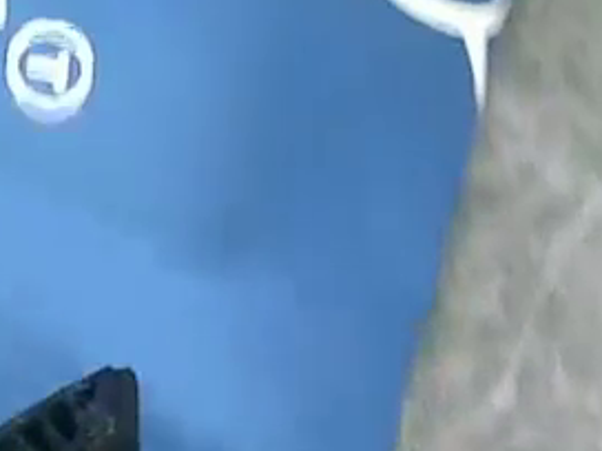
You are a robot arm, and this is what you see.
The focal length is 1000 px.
The photo places the spot at (89, 45) at a depth of 16.3 cm.
Looking through the camera, the spot at (430, 36) is about 16.7 cm away.
The spot at (516, 434) lies at roughly 19.8 cm from the camera.
The distance between the lens and the spot at (383, 82) is 16.9 cm.
Comparing the spot at (12, 82) and the spot at (251, 407), the more distant object is the spot at (251, 407).
